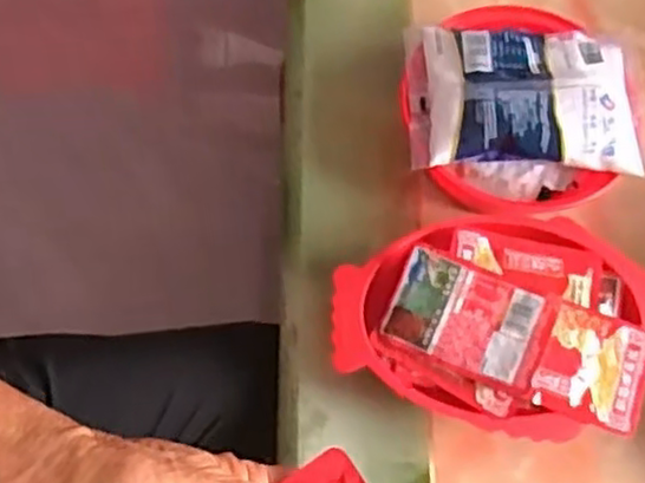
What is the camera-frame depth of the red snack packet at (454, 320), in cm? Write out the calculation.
Edge pixels: (392, 296), (539, 355)
Physical size across the view ≈ 10.1 cm
Size in pixels = sqrt((539 - 392)^2 + (355 - 296)^2) = 158 px
Focal length ≈ 820 px
Distance from the camera = focal length * physical size / size in pixels = 820 * 10.1 / 158 = 52.4 cm
